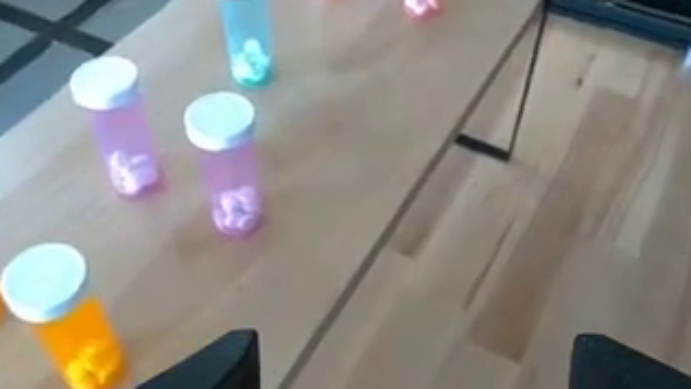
1. How far does the camera sit from the surface at [82, 16]?
Options: 478.0 cm | 1029.6 cm | 103.0 cm | 221.9 cm
221.9 cm
2. Between the surface at [211, 42] and the surface at [14, 14], how much farther out is the latter?
Options: 45.8 cm | 91.3 cm | 182.1 cm | 363.0 cm
182.1 cm
3. Give me the depth of the surface at [125, 154].
Options: 31.4 cm | 15.7 cm
31.4 cm
4. how far away is the surface at [211, 42] from the surface at [27, 9]
Options: 53.5 cm | 209.6 cm | 105.8 cm
209.6 cm
5. Does the surface at [27, 9] appear closer to the camera than the surface at [263, 213] in this picture?
Options: Yes | No
No
6. what is distance between the surface at [14, 14] and the surface at [82, 16]
Options: 21.2 cm | 11.8 cm | 6.6 cm | 3.6 cm
21.2 cm
7. What's the camera depth reading for the surface at [372, 143]?
Options: 12.1 cm | 35.0 cm | 24.5 cm | 17.2 cm
35.0 cm
